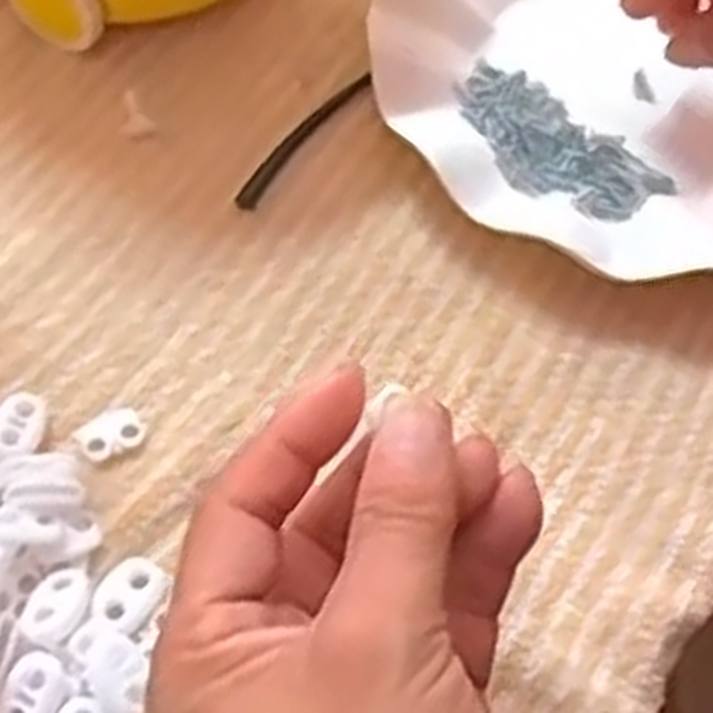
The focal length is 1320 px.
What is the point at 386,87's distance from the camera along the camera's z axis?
0.44m

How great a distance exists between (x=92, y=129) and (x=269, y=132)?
0.06 meters

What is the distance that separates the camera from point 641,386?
40.9 cm

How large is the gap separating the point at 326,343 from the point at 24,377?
0.300 feet

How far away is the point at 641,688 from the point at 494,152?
0.568 ft

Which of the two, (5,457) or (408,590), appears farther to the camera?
(5,457)

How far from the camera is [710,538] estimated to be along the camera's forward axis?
15.28 inches

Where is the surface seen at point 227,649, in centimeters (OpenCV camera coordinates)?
(-2.7, 6.1, 28.9)

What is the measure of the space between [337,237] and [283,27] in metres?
0.09

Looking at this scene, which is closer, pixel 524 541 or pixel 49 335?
pixel 524 541

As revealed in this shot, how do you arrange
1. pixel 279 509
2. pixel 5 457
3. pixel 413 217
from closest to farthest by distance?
pixel 279 509 < pixel 5 457 < pixel 413 217

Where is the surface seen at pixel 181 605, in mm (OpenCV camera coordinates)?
(-38, 54, 297)

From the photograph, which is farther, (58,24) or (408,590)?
(58,24)

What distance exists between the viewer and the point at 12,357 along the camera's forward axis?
0.40m

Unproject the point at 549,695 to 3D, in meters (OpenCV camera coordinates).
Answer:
(0.051, 0.088, 0.358)

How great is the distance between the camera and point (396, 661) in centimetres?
26.5

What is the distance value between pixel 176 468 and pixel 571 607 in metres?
0.12

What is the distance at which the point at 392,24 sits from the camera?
45.2 centimetres

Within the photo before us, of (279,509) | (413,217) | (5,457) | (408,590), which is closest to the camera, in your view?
(408,590)

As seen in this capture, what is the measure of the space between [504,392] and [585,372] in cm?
2.7

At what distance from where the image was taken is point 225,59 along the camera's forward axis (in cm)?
46.5

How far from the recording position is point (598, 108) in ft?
1.50

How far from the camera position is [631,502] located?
39.3cm
